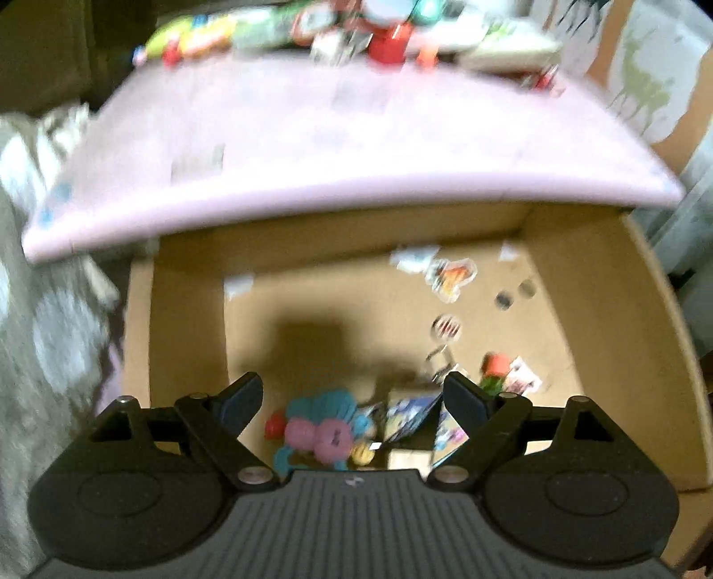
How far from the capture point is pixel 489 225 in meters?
0.338

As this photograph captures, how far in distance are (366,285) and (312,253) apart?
61 millimetres

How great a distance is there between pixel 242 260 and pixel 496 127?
242 millimetres

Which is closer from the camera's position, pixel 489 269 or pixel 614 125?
pixel 614 125

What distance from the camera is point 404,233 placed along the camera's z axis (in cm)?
31.8

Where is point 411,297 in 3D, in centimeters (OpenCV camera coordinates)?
(5.7, 0.2, 32.5)

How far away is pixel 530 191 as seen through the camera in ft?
0.489

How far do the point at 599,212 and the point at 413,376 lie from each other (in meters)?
0.227

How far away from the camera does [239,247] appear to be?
0.924 feet

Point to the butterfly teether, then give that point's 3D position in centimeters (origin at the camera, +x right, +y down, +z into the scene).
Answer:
[319,432], at (-2.5, 9.8, 22.6)

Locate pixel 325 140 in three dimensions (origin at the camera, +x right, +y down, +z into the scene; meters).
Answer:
(-0.013, -0.071, 0.141)

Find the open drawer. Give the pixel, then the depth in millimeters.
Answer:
(624, 312), 217 millimeters

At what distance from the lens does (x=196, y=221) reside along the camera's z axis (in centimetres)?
12.8

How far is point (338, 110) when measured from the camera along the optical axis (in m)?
0.157

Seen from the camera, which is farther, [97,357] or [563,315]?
[563,315]

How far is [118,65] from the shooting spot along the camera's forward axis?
201 mm

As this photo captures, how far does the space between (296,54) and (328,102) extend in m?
0.094

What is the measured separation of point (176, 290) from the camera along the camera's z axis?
20.0 cm

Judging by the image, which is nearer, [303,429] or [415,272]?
[303,429]
